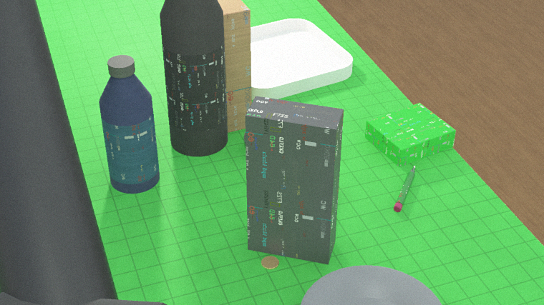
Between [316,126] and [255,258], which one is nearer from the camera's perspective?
[316,126]

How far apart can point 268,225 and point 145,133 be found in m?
0.189

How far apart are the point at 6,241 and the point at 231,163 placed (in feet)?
1.630

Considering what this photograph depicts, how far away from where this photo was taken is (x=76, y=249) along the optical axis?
1.819 feet

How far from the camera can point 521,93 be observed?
2730 millimetres

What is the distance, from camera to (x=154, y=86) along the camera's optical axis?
1182mm

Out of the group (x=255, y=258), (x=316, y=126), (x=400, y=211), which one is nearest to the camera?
(x=316, y=126)

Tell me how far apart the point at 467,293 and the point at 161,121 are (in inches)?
18.96

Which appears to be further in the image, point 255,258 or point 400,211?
point 400,211

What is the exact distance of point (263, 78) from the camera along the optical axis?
1.195 meters

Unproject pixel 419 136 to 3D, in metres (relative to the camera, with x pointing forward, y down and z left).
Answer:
(1.034, -0.021, -0.190)

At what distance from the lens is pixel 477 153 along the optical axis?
245.5 cm

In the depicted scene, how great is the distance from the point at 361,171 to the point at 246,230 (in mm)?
181

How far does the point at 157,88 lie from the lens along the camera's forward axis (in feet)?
3.862

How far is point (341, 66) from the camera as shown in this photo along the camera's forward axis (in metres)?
1.225

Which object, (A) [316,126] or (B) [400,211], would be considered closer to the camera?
(A) [316,126]

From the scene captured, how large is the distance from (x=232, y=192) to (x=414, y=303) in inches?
10.78

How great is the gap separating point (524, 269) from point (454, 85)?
196.1cm

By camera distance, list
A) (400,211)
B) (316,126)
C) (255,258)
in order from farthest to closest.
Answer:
(400,211)
(255,258)
(316,126)

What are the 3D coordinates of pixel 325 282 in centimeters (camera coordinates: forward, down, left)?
(83.9, 13.6, -5.5)

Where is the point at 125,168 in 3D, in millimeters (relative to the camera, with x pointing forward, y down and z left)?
(960, 19, 174)

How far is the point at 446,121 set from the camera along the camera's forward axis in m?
2.592

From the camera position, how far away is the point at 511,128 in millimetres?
2560
